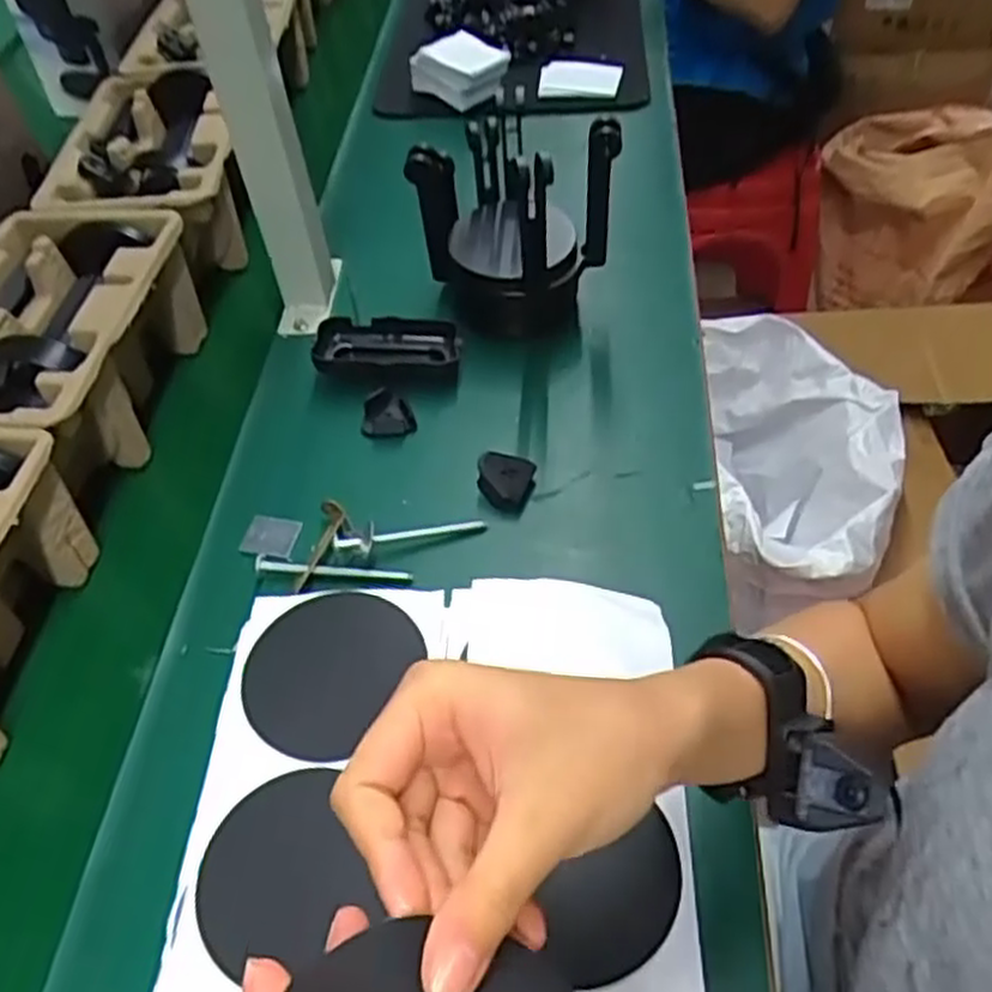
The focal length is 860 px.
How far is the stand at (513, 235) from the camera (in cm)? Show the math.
Endpoints: (500, 108), (502, 334)
Real size ≈ 16.9 cm
Size in pixels = √((502 - 500)² + (334 - 108)²) = 226 px
Distance from the camera = focal length · real size / size in pixels = 860 · 16.9 / 226 = 64.3 cm
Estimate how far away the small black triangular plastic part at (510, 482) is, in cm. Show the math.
Endpoints: (507, 454), (507, 514)
Real size ≈ 4.0 cm
Size in pixels = 514 - 454 = 60 px
Distance from the camera = focal length · real size / size in pixels = 860 · 4.0 / 60 = 57.3 cm
